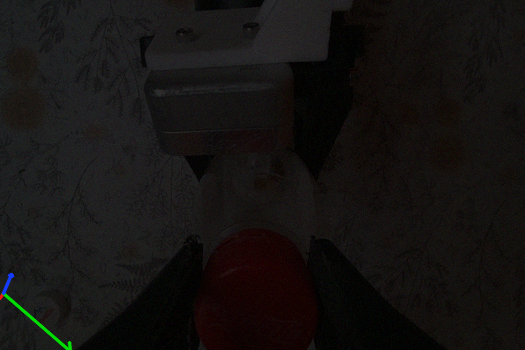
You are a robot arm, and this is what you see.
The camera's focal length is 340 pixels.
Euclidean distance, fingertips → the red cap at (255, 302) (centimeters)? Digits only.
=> 2
